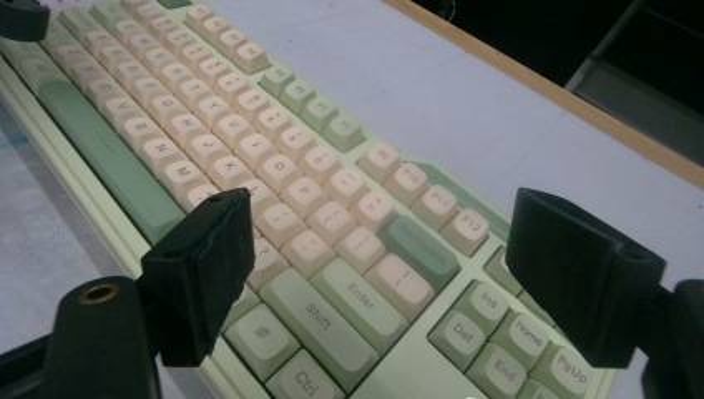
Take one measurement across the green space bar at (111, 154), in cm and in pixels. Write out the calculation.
Physical size ~ 1.7 cm
Opposite edges: (93, 169), (124, 144)
Apparent size = sqrt((124 - 93)**2 + (169 - 144)**2) = 40 px
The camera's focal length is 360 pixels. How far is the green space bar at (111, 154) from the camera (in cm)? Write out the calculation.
Distance = focal length * physical size / apparent size = 360 * 1.7 / 40 = 15.3 cm
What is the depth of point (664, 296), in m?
0.065
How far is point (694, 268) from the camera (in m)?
0.246
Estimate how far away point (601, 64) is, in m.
1.324
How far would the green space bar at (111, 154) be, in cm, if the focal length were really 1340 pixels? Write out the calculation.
Distance = focal length * physical size / apparent size = 1340 * 1.7 / 40 = 57.0 cm
